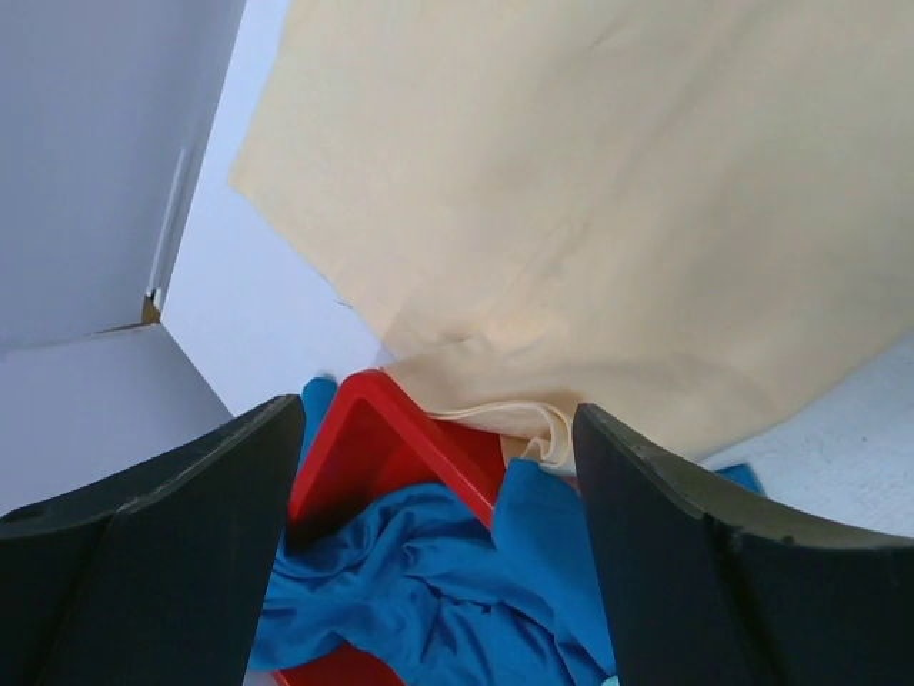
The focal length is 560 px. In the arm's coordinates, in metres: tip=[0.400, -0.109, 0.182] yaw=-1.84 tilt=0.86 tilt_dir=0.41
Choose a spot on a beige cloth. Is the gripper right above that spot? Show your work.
Beige cloth: pixel (636, 207)
Going straight down, the gripper lands at: (647, 317)
Gap right in the picture ≈ -0.009 m
Gap up in the picture ≈ 0.052 m
Picture right, in the arm's axes = (cos(yaw), sin(yaw)) = (cos(-1.84), sin(-1.84)) = (-0.266, -0.964)
Picture up, in the arm's axes = (-sin(yaw), cos(yaw)) = (0.964, -0.266)
Move = gap right × picture right + gap up × picture up = -0.009 × (-0.266, -0.964) + 0.052 × (0.964, -0.266) = (0.053, -0.005) m
New position = tip + move = (0.400, -0.109) + (0.053, -0.005) = (0.453, -0.114) m
Length of the move = √(0.053² + (-0.005)²) = 0.053 m
Lined up (within 0.02 m)? 0.053 ≥ 0.02, so no
